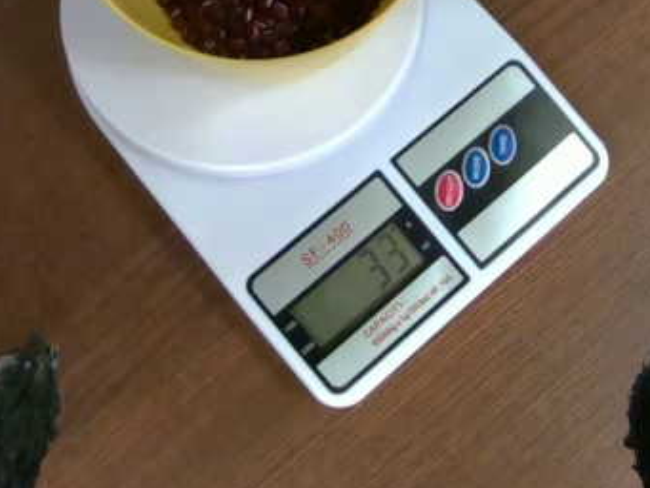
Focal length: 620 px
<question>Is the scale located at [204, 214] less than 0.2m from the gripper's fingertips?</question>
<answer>Yes.</answer>
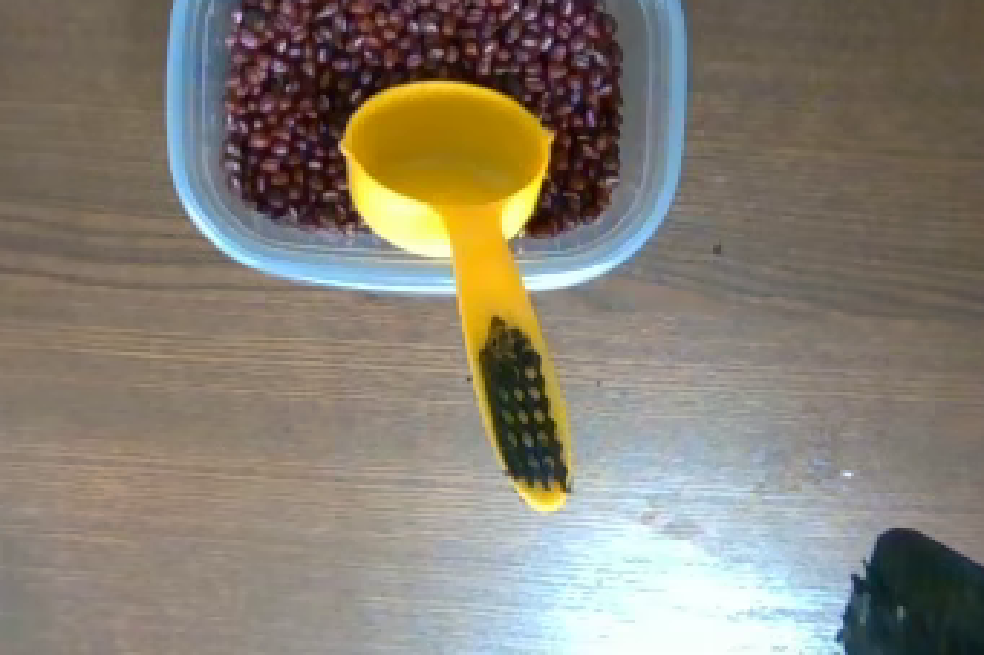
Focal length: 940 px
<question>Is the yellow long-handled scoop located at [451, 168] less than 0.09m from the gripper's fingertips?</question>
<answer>No.</answer>
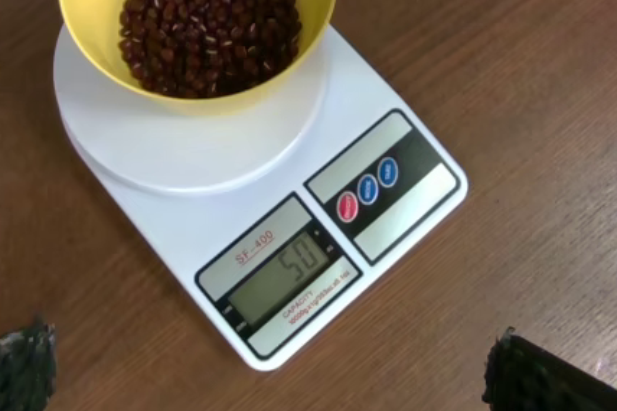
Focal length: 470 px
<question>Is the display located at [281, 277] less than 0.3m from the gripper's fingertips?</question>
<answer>Yes.</answer>
